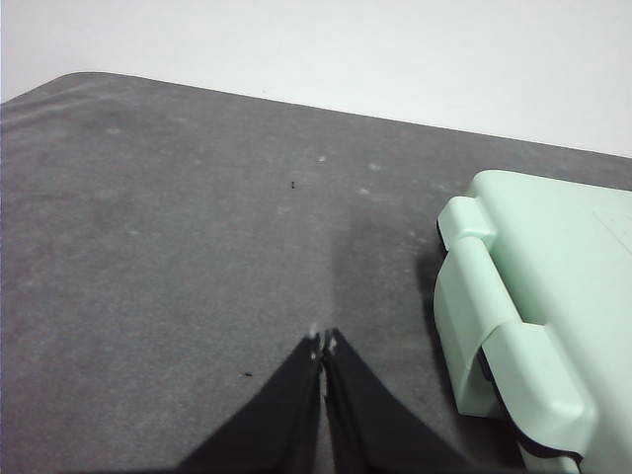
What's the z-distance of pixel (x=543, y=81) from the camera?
The camera is 0.670 m from pixel (x=543, y=81).
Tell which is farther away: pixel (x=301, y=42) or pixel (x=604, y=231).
It would be pixel (x=301, y=42).
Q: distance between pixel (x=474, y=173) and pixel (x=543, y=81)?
Around 0.228 m, point to point.
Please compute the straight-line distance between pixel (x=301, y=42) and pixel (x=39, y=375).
Roughly 0.554 m.
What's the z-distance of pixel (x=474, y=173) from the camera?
It's roughly 0.567 m from the lens.
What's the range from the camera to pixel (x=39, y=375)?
About 0.234 m.
